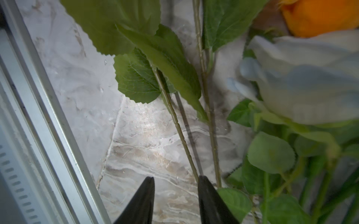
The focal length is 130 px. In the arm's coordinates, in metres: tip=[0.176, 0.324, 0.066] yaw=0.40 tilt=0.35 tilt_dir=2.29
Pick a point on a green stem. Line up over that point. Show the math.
Green stem: at (181, 135)
Spot straight below the gripper: (183, 149)
Offset right in the picture ~ -0.002 m
Offset up in the picture ~ 0.017 m
Picture right, in the arm's axes = (cos(yaw), sin(yaw)) = (cos(0.40), sin(0.40)) = (0.921, 0.389)
Picture up, in the arm's axes = (-sin(yaw), cos(yaw)) = (-0.389, 0.921)
Move = offset right * picture right + offset up * picture up = -0.002 * (0.921, 0.389) + 0.017 * (-0.389, 0.921) = (-0.008, 0.015) m
Goal = tip + move = (0.176, 0.324) + (-0.008, 0.015) = (0.168, 0.339) m
Distance to move = sqrt((-0.008)**2 + 0.015**2) = 0.017 m
Lined up to begin with (within 0.02 m)? 0.017 < 0.02, so yes
